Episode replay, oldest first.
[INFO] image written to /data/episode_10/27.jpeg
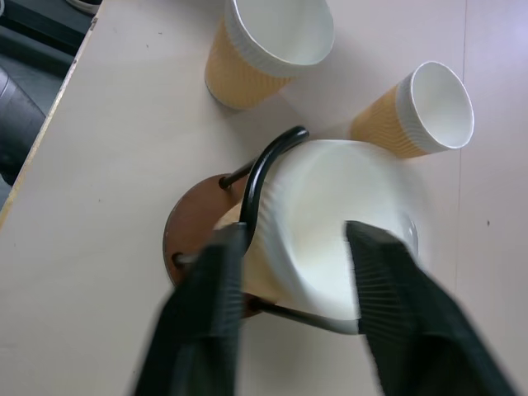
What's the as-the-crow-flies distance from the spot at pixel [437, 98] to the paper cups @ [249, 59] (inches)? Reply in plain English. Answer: About 7.2 inches, straight-line.
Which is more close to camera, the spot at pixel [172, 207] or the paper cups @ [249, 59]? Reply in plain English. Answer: The paper cups @ [249, 59] is nearer.
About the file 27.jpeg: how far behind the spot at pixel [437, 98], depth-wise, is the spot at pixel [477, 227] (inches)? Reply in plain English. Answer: The spot at pixel [477, 227] sits 4.3 inches further back.
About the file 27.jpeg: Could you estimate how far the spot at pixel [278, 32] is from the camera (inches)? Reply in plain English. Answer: Depth: 9.3 inches.
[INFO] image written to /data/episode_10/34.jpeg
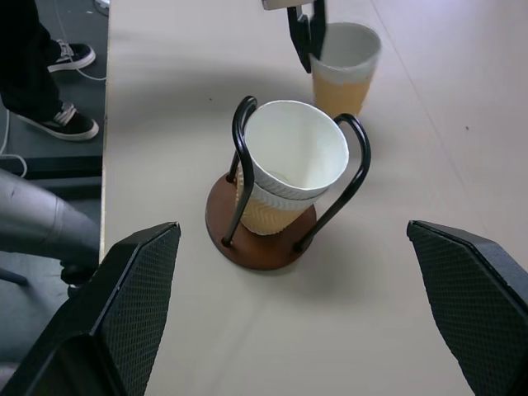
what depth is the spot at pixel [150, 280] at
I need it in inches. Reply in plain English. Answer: The depth is 3.1 inches.
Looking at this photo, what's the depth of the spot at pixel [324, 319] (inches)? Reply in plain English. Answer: I'd say 11.1 inches.
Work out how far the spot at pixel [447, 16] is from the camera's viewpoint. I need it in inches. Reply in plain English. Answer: I'd estimate 22.2 inches.
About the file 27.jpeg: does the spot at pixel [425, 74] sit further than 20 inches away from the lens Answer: no
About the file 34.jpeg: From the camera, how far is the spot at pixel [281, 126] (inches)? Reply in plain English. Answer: I'd say 9.8 inches.
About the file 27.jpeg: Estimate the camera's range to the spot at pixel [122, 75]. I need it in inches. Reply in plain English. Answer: Depth: 9.2 inches.
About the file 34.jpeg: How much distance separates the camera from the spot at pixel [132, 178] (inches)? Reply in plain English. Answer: 11.9 inches or so.
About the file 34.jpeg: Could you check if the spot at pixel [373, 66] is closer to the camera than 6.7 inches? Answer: no
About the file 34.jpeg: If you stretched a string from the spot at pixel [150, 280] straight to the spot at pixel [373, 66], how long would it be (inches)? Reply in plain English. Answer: They're about 12.7 inches apart.
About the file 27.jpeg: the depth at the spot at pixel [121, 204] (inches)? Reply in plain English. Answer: About 8.6 inches from the camera.
